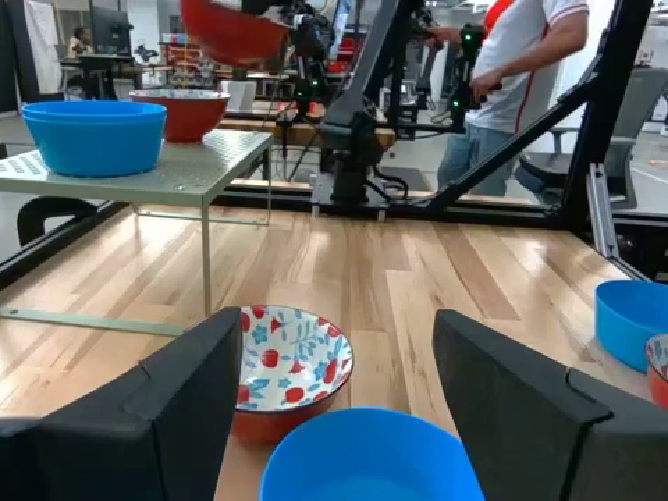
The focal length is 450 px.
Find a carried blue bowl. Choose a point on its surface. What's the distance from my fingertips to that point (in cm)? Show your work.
Where the fingertips would meet: pixel (347, 333), depth: about 11.0 cm
Carried blue bowl: pixel (89, 146), depth: about 35.7 cm
Ahead = object depth - fingertip depth = 35.7 - 11.0 = 24.7 cm
Right of the fingertips: about -18.2 cm
Down from the fingertips: about -10.5 cm
Total distance = sqrt(ahead^2 + right^2 + down^2) = sqrt(24.7^2 + (-18.2)^2 + (-10.5)^2) = 32.4 cm
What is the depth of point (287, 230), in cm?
68.4
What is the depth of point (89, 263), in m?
0.553
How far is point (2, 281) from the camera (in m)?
0.484
